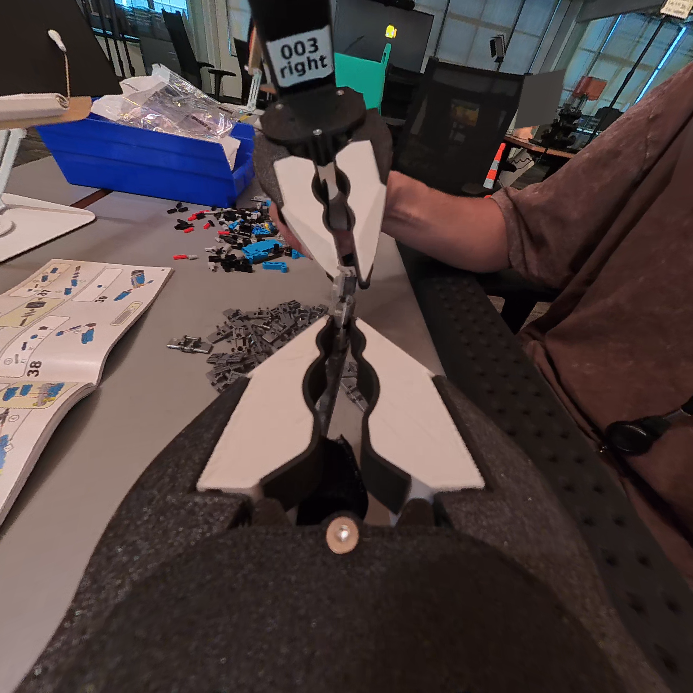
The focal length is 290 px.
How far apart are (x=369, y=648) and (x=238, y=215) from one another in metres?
0.56

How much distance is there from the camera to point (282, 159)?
0.620ft

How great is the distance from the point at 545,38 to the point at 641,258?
24.697 ft

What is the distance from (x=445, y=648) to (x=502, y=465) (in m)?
0.04

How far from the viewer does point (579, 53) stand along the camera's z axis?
189.44 inches

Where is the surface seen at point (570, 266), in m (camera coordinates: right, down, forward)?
(0.291, -0.104, 0.378)

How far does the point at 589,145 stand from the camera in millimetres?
336

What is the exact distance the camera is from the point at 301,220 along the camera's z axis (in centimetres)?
16.7

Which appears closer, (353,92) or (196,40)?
(353,92)

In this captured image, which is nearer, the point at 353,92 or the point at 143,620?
the point at 143,620

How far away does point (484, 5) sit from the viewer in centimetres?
474.6

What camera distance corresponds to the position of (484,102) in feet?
3.90

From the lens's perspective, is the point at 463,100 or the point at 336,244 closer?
the point at 336,244

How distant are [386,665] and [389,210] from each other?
376mm

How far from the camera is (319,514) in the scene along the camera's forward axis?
0.12 meters

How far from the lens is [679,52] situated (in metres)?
4.19

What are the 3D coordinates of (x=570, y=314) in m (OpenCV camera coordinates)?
(0.306, -0.044, 0.398)
